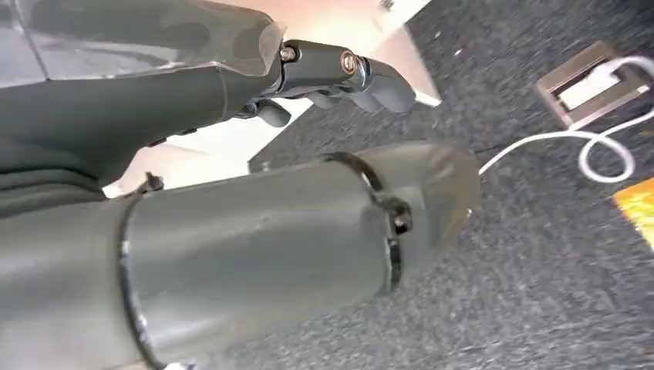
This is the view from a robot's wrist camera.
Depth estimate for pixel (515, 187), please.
63.2 centimeters

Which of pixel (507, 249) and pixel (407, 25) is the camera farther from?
Pixel (407, 25)

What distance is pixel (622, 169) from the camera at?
52.6 centimeters

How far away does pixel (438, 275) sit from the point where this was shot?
70.2 centimeters

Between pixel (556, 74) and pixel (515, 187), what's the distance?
22.8 centimeters

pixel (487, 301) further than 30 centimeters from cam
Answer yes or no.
Yes

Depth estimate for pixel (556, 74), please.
62.0 centimeters

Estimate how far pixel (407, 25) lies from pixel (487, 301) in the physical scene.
72.9 centimeters

